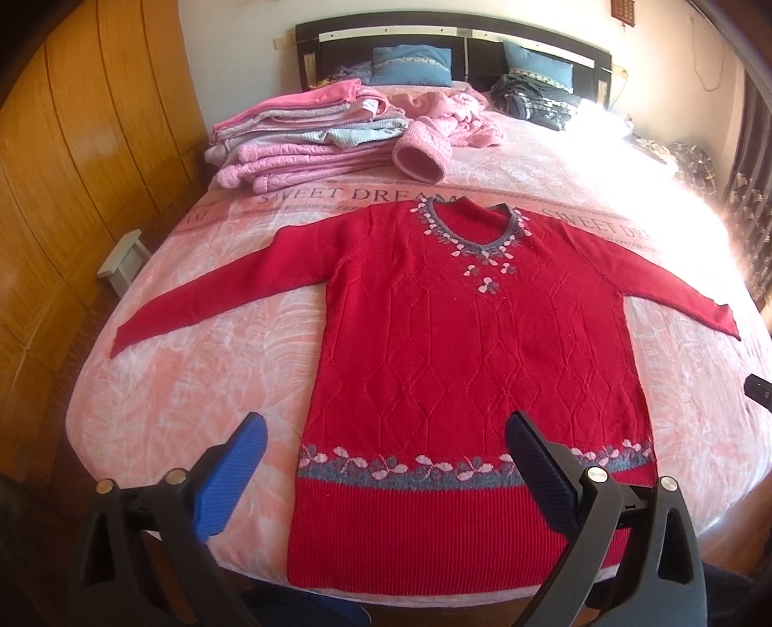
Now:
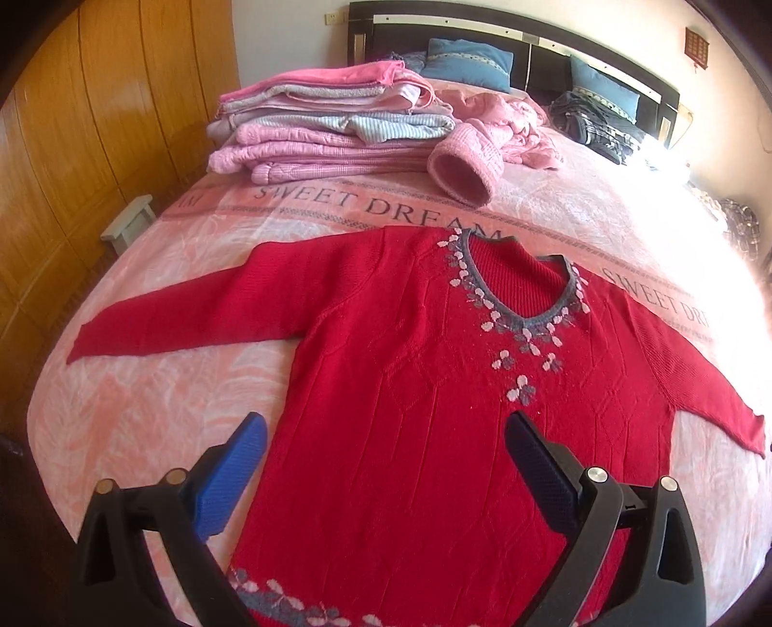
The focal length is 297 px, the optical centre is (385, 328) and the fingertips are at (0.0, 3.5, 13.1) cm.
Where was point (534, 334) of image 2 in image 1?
[490, 254]
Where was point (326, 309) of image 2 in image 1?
[342, 259]
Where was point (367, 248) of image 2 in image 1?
[360, 220]
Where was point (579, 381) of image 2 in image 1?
[530, 277]
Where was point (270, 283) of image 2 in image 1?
[294, 252]
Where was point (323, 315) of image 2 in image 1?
[340, 263]
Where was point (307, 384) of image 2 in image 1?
[340, 304]
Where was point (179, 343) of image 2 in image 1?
[228, 305]
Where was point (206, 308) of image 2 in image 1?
[246, 278]
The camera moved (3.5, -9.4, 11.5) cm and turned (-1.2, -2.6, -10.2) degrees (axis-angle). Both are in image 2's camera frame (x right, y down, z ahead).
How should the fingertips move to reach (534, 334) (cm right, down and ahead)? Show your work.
Match in image 1: (490, 254)
Lens distortion: too large to triangulate
Estimated depth ≈ 28.5 cm
Right of the camera ≈ 15.7 cm
Down from the camera ≈ 0.7 cm
Offset = (right, down, depth) - fingertips = (15.7, 0.7, 28.5) - (0.0, 3.5, 13.1) = (15.7, -2.8, 15.4) cm
Between the fingers? no
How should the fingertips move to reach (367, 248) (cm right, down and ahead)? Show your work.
Match in image 1: (360, 220)
Lens distortion: too large to triangulate
Estimated depth ≈ 35.5 cm
Right of the camera ≈ -2.2 cm
Down from the camera ≈ -9.8 cm
Offset = (right, down, depth) - fingertips = (-2.2, -9.8, 35.5) - (0.0, 3.5, 13.1) = (-2.2, -13.3, 22.4) cm
Between the fingers? no
